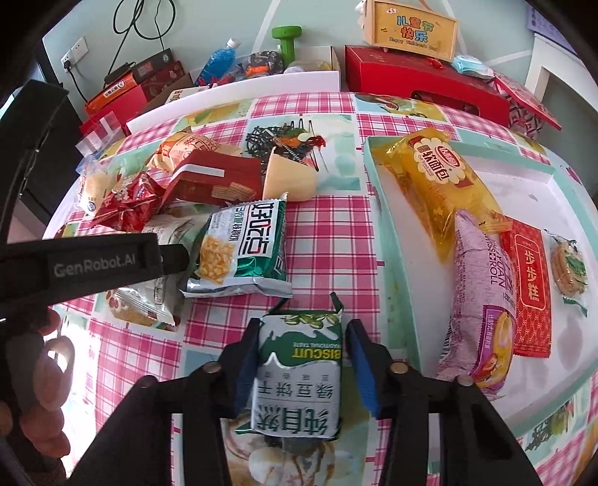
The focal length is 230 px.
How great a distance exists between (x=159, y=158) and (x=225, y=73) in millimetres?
410

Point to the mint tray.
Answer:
[396, 239]

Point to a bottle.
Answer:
(221, 59)

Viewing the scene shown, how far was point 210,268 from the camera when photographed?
0.423ft

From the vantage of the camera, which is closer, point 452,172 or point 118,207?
point 452,172

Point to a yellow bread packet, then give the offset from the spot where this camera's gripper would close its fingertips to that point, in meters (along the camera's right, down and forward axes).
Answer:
(437, 183), offset (0.083, -0.086, -0.009)

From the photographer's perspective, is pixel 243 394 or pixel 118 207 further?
pixel 118 207

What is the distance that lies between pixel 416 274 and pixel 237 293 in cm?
11.3

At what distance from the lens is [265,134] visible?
0.720 ft

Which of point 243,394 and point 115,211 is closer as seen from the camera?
point 243,394

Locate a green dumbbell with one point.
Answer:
(287, 40)

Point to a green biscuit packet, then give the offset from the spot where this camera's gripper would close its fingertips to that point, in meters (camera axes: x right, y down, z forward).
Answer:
[299,373], offset (-0.003, 0.015, -0.031)

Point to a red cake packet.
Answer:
[530,288]

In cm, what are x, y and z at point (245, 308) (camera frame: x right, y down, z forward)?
(-3.6, 2.9, 14.1)

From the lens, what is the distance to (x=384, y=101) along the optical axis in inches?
8.95

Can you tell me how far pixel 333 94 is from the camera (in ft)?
0.795

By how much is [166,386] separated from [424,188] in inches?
6.91

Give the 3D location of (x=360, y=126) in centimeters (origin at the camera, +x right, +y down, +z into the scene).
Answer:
(6.2, -14.7, 21.1)

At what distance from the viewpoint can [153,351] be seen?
13.1 centimetres

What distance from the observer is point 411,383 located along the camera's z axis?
6.7 cm

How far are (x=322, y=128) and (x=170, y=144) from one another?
6.26 inches

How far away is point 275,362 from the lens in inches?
4.01

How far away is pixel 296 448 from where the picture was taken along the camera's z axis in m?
0.098
